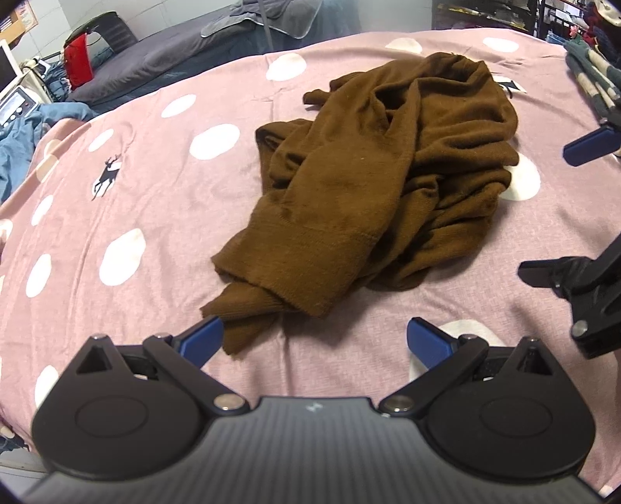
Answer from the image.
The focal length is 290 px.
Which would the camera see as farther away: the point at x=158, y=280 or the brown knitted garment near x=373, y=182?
The point at x=158, y=280.

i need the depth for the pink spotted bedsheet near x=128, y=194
31.0 centimeters.

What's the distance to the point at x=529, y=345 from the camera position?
7.4 centimeters.

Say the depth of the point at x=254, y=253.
19.0 centimeters.

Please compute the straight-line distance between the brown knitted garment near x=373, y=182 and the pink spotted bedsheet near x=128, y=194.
30.6 centimeters.

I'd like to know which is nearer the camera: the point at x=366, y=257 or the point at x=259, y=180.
The point at x=366, y=257.

